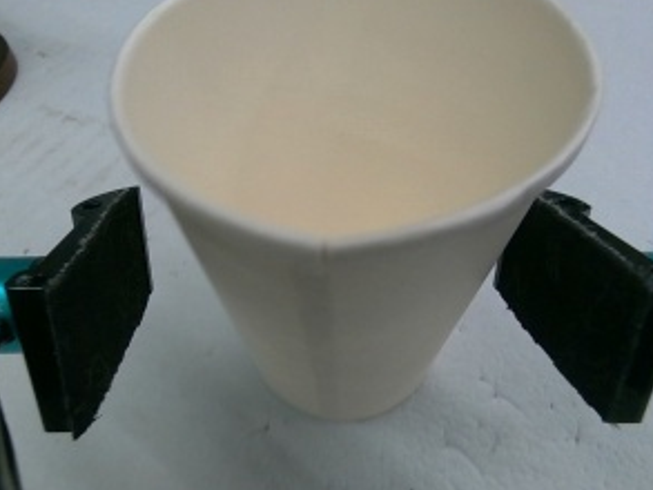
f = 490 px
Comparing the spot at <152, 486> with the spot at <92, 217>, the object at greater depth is the spot at <152, 486>.
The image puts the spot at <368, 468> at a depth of 4.7 inches.
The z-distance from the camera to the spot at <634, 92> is 8.5 inches.
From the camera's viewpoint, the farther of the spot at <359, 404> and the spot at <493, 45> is the spot at <359, 404>.
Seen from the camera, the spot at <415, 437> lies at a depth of 4.9 inches.
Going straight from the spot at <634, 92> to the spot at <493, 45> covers 6.7 inches.
